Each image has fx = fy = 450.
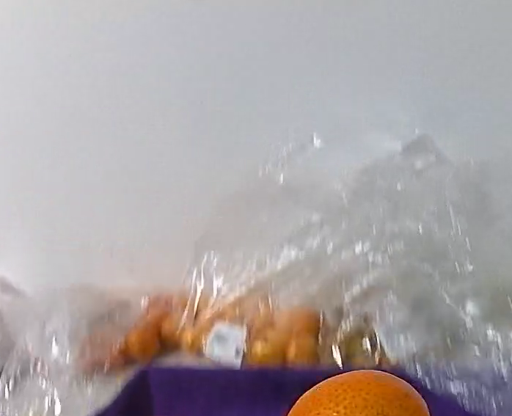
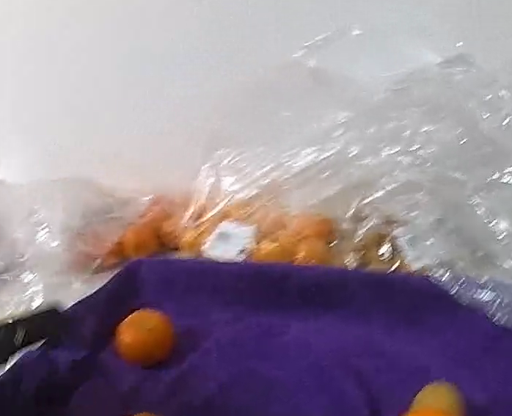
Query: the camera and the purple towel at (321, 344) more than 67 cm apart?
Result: nope
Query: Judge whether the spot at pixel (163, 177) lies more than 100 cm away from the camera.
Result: nope
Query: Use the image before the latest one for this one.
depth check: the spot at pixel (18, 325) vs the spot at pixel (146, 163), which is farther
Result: the spot at pixel (146, 163)
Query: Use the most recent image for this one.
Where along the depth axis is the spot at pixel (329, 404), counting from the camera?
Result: 22.7 cm
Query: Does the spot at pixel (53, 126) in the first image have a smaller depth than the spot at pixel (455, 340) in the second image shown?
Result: nope
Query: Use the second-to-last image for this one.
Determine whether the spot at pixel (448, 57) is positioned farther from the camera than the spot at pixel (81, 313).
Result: nope
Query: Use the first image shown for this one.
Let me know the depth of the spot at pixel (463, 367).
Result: 27.2 cm
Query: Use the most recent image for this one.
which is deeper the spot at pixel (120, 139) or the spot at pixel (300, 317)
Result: the spot at pixel (120, 139)
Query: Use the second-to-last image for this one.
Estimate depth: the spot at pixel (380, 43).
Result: 42.7 cm
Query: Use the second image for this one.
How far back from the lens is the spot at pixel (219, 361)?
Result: 28.5 cm
